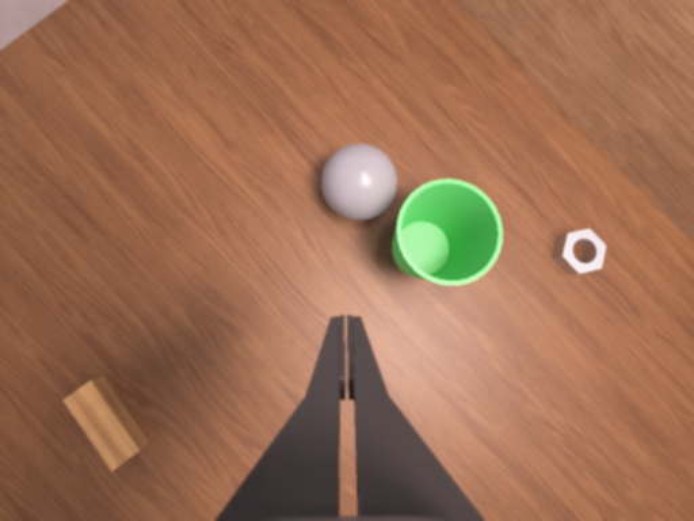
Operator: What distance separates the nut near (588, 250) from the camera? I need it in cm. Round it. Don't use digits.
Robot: forty-two centimetres
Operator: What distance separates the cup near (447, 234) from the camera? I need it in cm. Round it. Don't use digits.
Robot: forty-one centimetres
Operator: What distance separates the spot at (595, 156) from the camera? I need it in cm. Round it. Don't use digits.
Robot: forty-four centimetres
